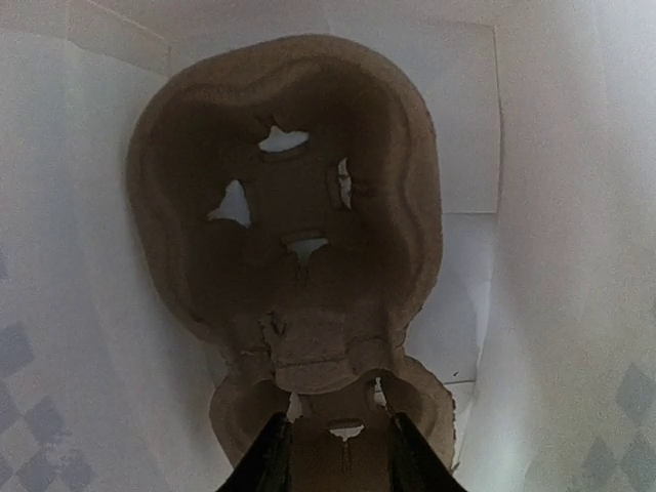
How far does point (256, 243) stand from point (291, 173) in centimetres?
3.4

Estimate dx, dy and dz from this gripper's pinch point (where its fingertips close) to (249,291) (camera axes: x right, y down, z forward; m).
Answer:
(-0.035, -0.036, 0.043)

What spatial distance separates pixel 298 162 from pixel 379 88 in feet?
0.19

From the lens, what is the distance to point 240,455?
0.14m

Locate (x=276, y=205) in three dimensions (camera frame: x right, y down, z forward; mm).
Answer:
(-25, -17, 150)

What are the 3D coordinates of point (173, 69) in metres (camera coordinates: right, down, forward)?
(-0.074, -0.081, 0.135)

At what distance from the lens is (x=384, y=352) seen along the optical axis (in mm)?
125

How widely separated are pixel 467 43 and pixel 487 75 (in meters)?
0.02

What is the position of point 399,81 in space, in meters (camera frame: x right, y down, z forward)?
(0.019, -0.047, 0.092)

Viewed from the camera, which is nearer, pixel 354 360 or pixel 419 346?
pixel 354 360

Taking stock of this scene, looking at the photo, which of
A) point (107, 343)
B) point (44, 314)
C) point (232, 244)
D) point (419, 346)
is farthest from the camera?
point (419, 346)

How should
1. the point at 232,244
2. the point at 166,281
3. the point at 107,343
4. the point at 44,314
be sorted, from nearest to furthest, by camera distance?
1. the point at 44,314
2. the point at 107,343
3. the point at 166,281
4. the point at 232,244

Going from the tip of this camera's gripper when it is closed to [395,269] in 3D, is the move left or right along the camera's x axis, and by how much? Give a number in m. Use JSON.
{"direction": "right", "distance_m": 0.020}

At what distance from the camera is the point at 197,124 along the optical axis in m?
0.11

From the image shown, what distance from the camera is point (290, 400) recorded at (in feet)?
0.58

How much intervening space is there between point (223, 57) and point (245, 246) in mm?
80

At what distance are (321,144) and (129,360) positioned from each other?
0.371ft

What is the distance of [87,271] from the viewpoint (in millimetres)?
90

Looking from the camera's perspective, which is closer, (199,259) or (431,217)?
(431,217)

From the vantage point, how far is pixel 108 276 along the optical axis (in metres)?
0.10

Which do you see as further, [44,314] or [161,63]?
[161,63]

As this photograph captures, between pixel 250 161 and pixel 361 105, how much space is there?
2.33 inches

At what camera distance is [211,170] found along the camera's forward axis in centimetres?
13.1

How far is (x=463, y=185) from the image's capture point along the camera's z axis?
15.0cm

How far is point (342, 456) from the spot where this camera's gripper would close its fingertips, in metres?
0.10

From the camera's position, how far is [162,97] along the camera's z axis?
9.7cm

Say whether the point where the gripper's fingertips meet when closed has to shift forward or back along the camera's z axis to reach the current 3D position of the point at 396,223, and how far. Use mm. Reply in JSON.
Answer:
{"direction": "forward", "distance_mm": 19}
